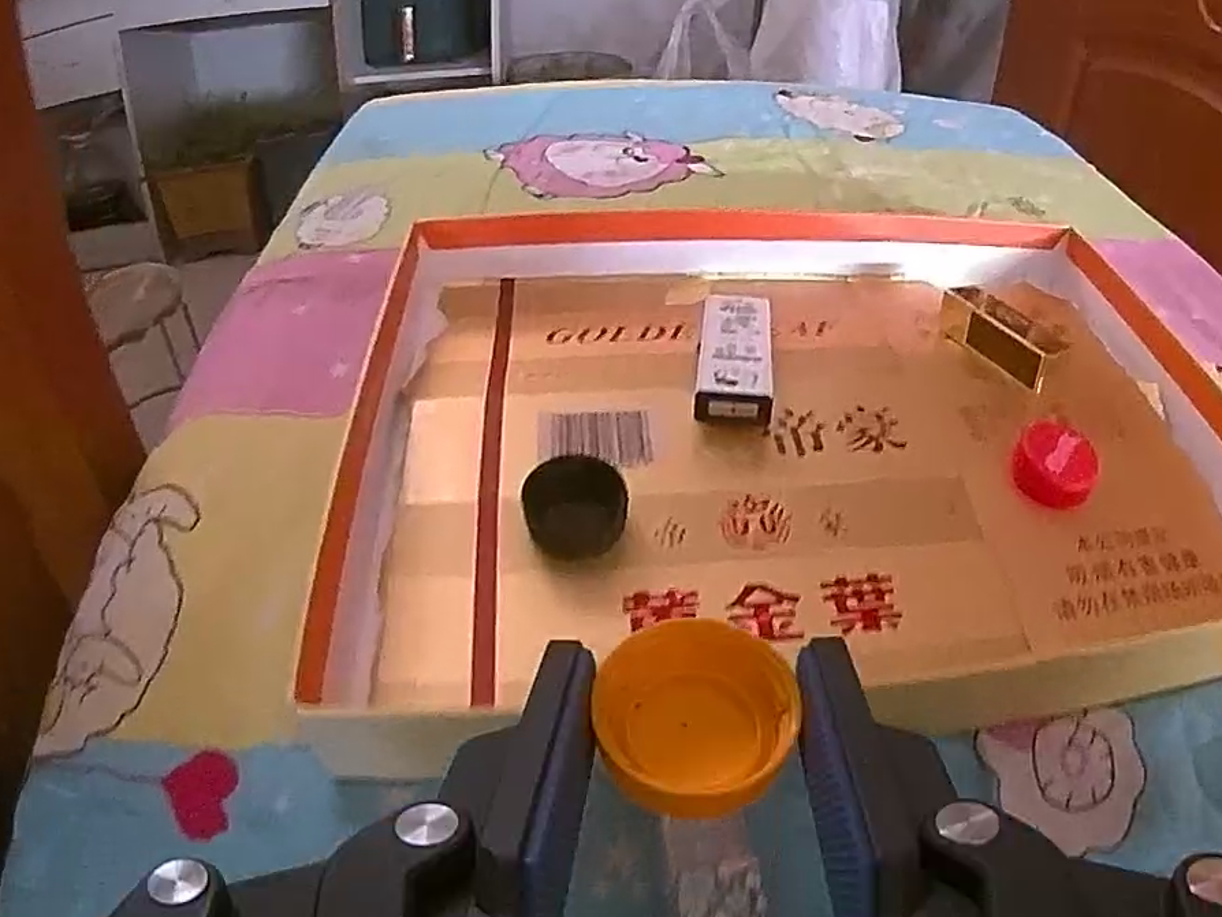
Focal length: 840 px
Question: Find a gold box. Give the pixel, then the depth in centimeters. Not visible? Then just say "n/a".
Answer: (1003, 334), 30 cm

Question: Where in the image can you see the patterned cloth? Not visible? Then just say "n/a".
Answer: (1092, 778)

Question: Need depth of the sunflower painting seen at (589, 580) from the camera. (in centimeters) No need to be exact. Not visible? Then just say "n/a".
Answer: n/a

Question: Point to the small white box. Not visible? Then just say "n/a".
Answer: (737, 357)

